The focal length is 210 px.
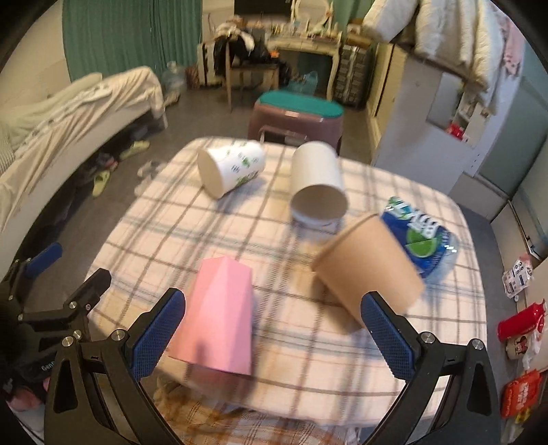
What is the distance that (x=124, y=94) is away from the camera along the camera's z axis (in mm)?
916

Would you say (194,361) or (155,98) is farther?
(155,98)

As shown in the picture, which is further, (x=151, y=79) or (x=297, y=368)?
(x=151, y=79)

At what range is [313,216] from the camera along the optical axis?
264mm

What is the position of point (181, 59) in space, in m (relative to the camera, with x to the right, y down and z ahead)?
(-1.378, -2.544, 2.157)

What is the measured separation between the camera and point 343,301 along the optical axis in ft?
0.591

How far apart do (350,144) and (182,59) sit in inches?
111.32

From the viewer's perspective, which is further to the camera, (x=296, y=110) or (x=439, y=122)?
(x=439, y=122)

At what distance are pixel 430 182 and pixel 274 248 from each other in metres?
1.346

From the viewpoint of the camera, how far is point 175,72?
6.082ft

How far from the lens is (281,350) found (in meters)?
0.178

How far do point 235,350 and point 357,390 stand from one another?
0.128 m

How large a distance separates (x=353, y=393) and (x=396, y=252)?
14.2 centimetres

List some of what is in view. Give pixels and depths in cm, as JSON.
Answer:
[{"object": "plaid-covered table", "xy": [171, 219], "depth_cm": 26.6}, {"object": "brown paper cup", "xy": [370, 270], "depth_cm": 15.4}, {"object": "printed white cup", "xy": [231, 168], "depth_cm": 25.6}, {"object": "blue-labelled plastic bottle", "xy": [423, 239], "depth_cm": 18.8}, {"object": "pink faceted cup", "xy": [219, 318], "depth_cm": 14.3}]

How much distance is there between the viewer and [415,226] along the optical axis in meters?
0.193

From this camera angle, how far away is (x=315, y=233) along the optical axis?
0.262 meters

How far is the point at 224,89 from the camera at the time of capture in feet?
6.927

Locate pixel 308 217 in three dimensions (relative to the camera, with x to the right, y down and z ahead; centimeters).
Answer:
(4.4, -1.6, 26.5)
